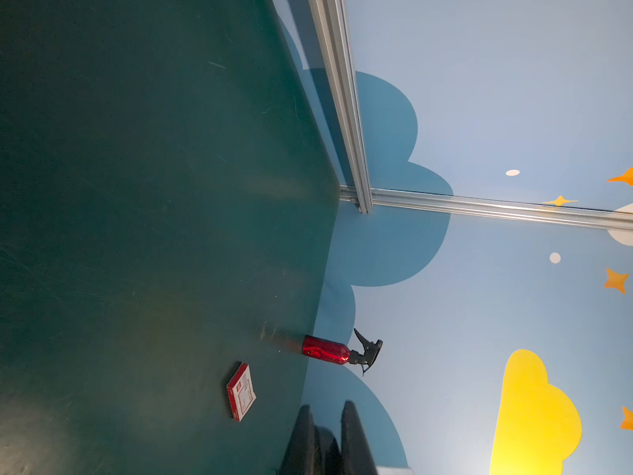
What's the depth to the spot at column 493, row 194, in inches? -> About 26 in
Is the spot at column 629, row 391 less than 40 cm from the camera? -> No
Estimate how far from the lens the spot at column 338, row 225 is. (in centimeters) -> About 77 cm
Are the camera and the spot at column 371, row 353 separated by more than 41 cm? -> Yes
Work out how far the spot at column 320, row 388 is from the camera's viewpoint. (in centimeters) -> About 70 cm
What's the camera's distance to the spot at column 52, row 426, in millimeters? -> About 161 mm
